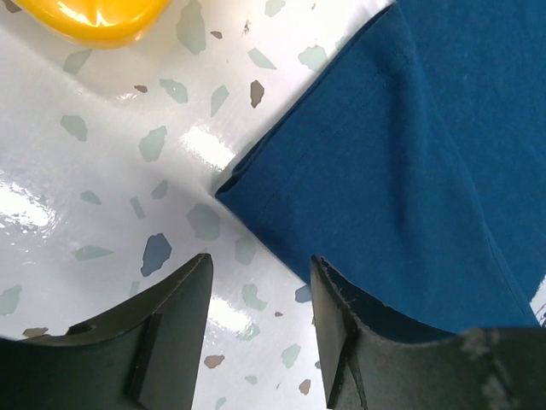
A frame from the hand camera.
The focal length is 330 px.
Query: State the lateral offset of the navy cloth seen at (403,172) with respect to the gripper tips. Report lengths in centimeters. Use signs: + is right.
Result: 8.5
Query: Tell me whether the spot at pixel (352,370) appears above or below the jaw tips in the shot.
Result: below
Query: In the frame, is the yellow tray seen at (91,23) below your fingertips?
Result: no
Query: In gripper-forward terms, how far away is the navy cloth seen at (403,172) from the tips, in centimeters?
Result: 7.0
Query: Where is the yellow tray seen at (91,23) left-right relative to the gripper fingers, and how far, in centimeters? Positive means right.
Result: -3.8
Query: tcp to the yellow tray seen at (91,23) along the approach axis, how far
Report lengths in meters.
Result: 0.008
